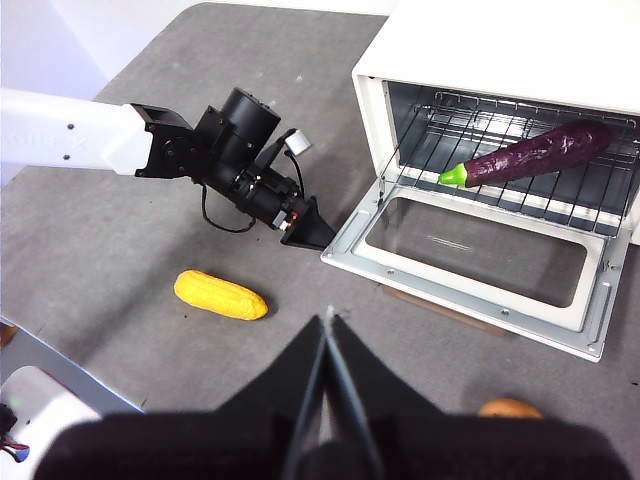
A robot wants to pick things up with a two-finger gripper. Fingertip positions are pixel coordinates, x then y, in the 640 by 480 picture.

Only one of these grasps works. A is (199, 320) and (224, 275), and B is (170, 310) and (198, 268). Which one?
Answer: A

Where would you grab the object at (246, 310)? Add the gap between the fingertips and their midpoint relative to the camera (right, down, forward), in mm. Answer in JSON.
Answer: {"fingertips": [[213, 322], [236, 281]], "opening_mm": 60, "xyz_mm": [-132, 81, 579]}

